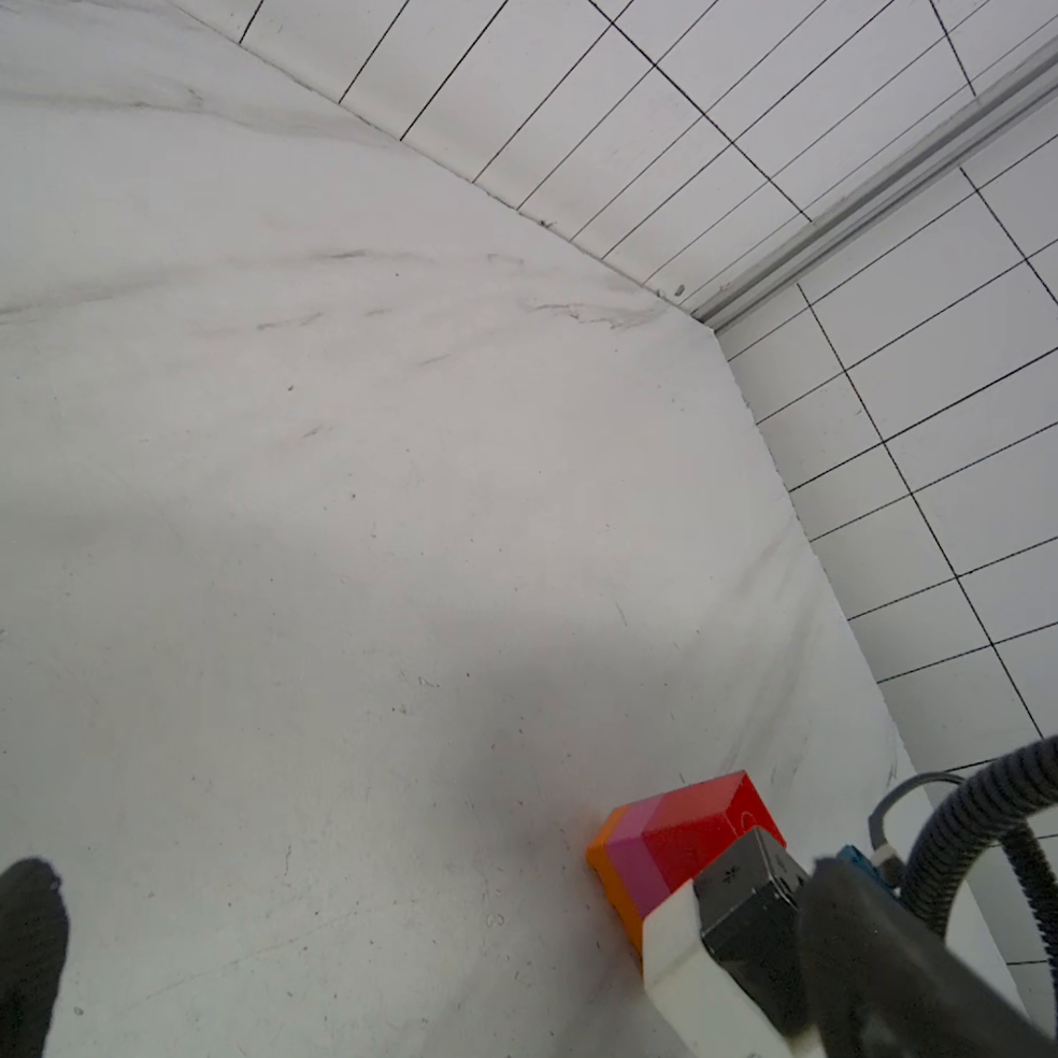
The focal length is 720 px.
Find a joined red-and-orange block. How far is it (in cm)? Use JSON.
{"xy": [659, 839], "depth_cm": 28.7}
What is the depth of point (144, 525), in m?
0.243
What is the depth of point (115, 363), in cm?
26.5
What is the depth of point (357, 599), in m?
0.292
